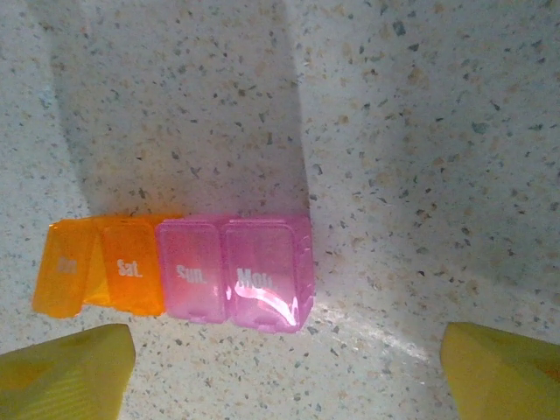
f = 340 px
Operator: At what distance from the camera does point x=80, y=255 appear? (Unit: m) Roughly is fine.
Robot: About 0.14 meters
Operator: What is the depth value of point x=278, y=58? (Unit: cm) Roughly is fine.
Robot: About 12 centimeters
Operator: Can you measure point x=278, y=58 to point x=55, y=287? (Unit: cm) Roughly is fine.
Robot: About 13 centimeters
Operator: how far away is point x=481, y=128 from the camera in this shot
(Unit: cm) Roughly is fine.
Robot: About 10 centimeters
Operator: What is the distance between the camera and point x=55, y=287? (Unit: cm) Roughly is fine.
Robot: About 14 centimeters
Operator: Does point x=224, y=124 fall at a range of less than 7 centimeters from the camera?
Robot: No
